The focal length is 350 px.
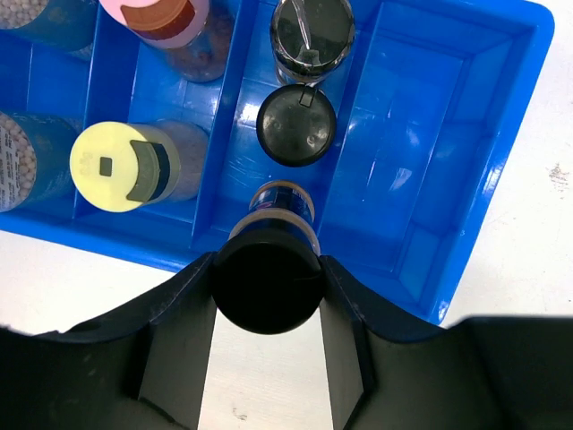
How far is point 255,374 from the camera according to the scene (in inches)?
12.93

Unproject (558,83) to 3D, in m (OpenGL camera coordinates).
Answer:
(0.214, 0.106, -0.269)

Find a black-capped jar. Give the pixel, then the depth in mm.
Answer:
[267, 296], 128 mm

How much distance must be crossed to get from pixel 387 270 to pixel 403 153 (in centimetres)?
9.8

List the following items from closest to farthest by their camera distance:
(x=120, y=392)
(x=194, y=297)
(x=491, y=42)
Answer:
(x=120, y=392)
(x=194, y=297)
(x=491, y=42)

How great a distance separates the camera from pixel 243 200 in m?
0.289

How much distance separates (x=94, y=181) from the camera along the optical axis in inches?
6.97

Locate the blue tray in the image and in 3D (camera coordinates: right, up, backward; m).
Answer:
(421, 135), at (0.110, 0.067, -0.277)

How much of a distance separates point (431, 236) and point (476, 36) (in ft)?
0.428

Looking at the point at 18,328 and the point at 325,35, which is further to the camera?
the point at 18,328

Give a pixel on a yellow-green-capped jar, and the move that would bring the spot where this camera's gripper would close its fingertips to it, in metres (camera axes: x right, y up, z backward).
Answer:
[111, 166], offset (-0.081, 0.044, -0.026)

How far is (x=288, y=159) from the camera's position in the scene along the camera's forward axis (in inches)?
7.04

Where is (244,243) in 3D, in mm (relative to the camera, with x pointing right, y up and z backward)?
(-14, -8, -125)

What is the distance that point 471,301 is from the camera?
1.014ft

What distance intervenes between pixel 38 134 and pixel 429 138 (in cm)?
27.0

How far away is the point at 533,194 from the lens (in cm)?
28.8

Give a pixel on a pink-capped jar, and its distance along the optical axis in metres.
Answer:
(160,18), 0.163 metres

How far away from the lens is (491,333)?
0.033 m

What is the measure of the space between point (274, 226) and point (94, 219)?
0.550ft

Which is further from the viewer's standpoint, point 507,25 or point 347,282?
point 507,25

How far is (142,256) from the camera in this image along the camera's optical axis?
0.709 ft
